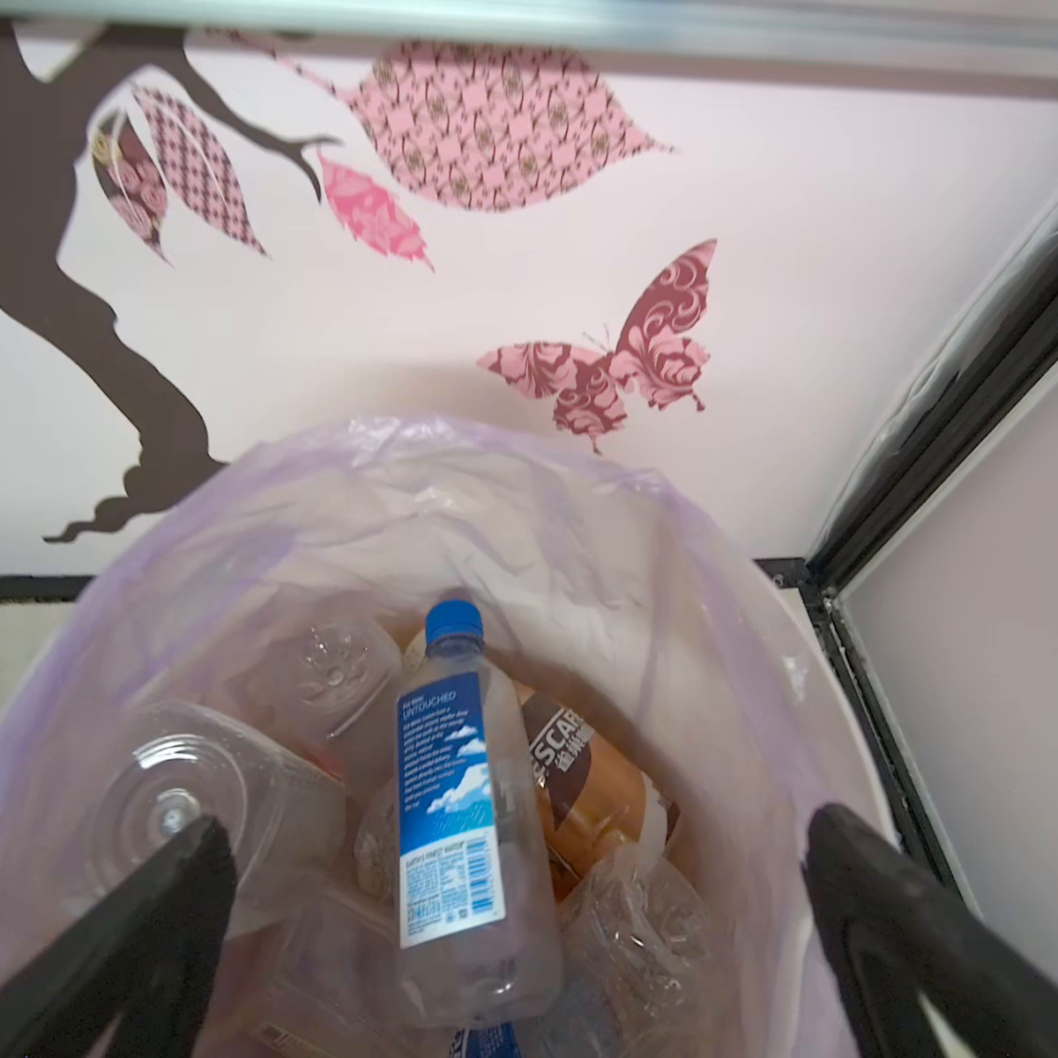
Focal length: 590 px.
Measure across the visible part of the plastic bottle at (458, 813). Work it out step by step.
True size ≈ 5.6 cm
Edges: (397, 815), (538, 811)
Size in pixels = √((538 - 397)² + (815 - 811)²) = 141 px
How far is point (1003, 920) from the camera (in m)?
0.444
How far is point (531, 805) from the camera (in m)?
0.243
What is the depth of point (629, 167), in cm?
33.6
